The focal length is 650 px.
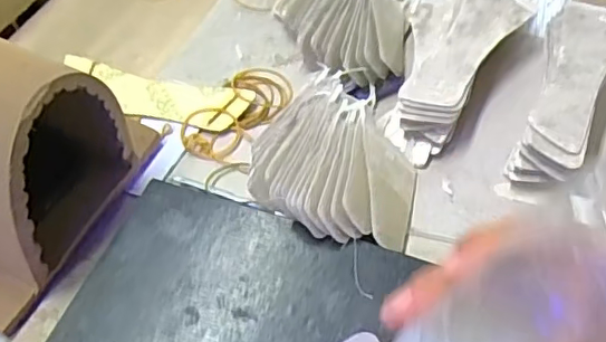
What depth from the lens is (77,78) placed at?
0.373m

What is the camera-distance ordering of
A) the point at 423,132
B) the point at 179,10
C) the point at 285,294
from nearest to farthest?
the point at 285,294
the point at 423,132
the point at 179,10

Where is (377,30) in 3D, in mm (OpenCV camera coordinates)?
(56, -106, 487)

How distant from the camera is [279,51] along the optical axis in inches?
21.07

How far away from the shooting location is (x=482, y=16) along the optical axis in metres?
0.499

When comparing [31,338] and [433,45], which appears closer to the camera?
[31,338]

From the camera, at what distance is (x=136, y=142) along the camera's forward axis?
1.569ft

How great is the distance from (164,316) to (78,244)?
0.309 ft

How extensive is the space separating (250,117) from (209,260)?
130mm

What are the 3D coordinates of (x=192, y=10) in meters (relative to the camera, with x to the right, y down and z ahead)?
(-0.098, -0.142, 0.580)

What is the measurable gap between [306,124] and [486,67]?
15.9 centimetres

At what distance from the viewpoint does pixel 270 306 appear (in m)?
0.386

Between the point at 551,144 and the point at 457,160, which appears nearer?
the point at 551,144

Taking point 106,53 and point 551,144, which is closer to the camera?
point 551,144

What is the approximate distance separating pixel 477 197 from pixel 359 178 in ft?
0.305

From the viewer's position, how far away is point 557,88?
17.90 inches

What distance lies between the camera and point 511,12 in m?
0.503

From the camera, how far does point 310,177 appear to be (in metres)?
0.406

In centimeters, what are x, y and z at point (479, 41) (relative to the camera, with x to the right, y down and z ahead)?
(13.3, -9.7, 48.5)

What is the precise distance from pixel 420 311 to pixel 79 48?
39.0 cm

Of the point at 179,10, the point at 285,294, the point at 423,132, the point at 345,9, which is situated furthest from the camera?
the point at 179,10

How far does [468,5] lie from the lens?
510 mm

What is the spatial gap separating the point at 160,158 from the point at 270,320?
16.1 centimetres
